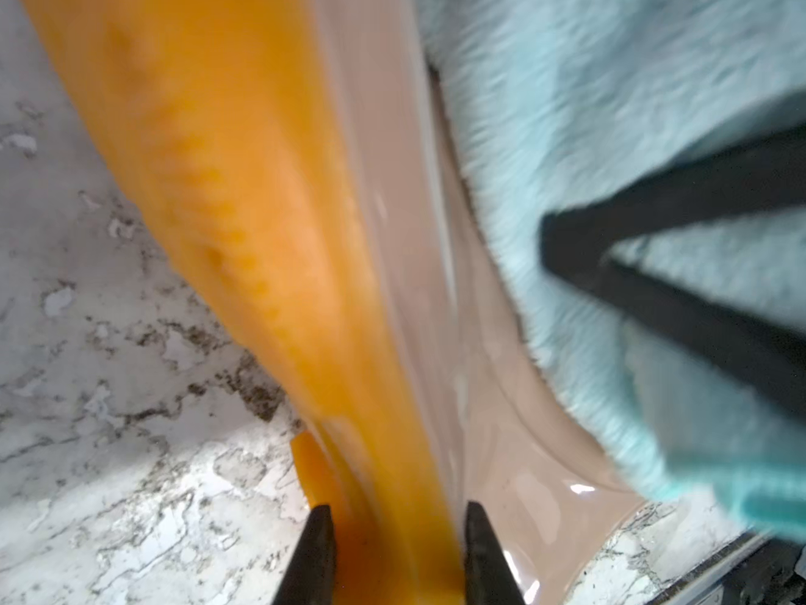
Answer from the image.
Determine whether the gripper is lined up with the pale aqua cloth at <650, 73> to a tolerance of 4.1cm. Reply YES or NO.
NO
Please estimate how far the pale aqua cloth at <650, 73> lies ahead of the gripper tips along its pointing axis. Use cm.
1.5cm
